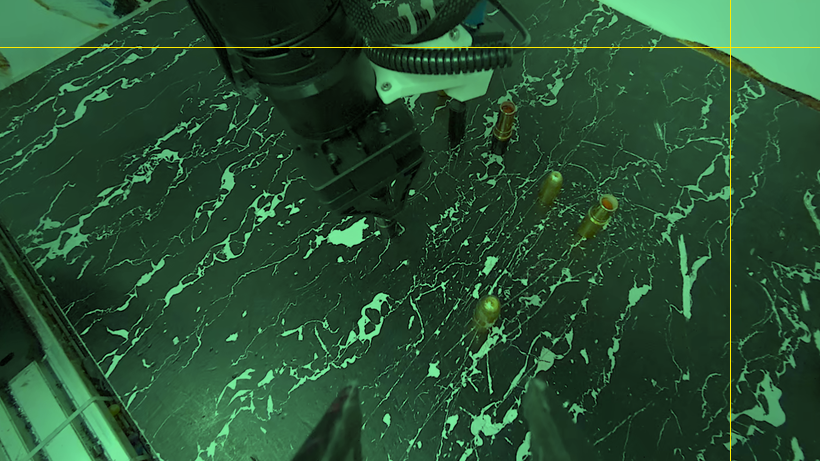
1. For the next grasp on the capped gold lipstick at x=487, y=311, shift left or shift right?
Should be right.
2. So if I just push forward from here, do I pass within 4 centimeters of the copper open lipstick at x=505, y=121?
nope
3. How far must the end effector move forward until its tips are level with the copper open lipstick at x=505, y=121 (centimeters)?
30.3 centimeters or so.
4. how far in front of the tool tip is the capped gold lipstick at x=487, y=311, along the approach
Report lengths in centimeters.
14.8 centimeters in the pointing direction.
